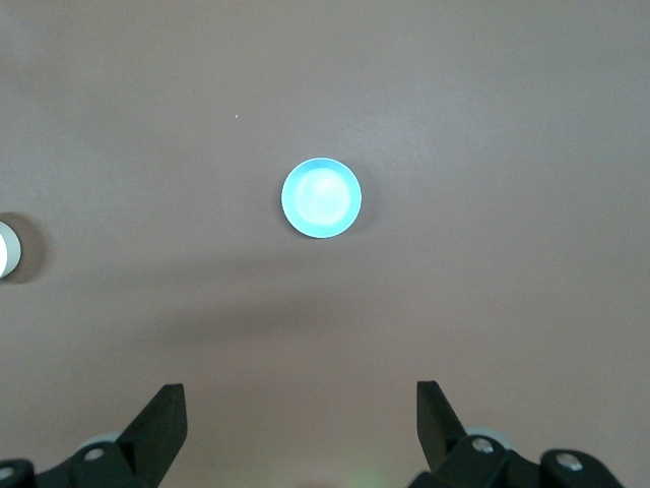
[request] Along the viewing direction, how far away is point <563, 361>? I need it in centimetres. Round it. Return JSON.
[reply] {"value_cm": 67}
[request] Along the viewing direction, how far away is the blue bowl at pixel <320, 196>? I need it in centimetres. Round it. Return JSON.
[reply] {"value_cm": 62}
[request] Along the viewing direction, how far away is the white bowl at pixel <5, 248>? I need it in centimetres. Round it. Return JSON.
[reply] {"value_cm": 60}
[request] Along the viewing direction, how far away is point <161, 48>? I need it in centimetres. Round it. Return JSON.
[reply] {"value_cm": 61}
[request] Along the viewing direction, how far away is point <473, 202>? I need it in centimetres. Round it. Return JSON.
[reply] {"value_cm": 63}
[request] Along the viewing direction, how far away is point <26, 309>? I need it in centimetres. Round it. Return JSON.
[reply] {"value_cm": 67}
